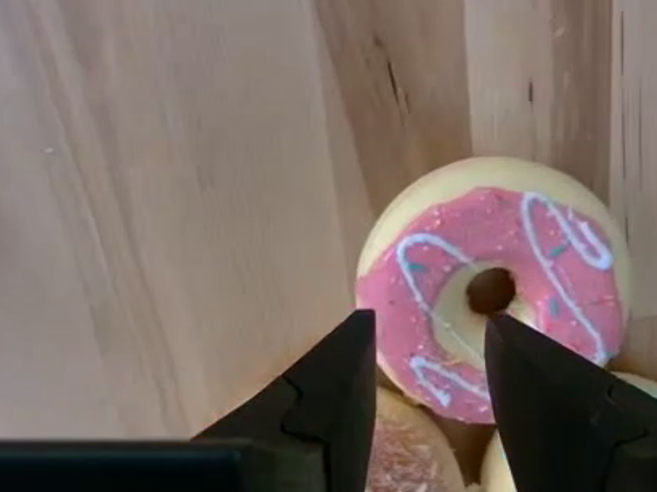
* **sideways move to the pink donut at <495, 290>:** Right 1.0 in
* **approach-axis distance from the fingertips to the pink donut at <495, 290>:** 2.4 in
